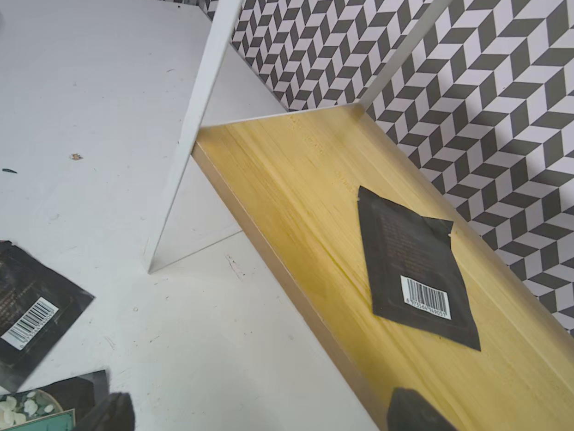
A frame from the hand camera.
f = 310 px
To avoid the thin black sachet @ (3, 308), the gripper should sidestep right.
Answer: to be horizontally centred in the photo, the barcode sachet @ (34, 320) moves right.
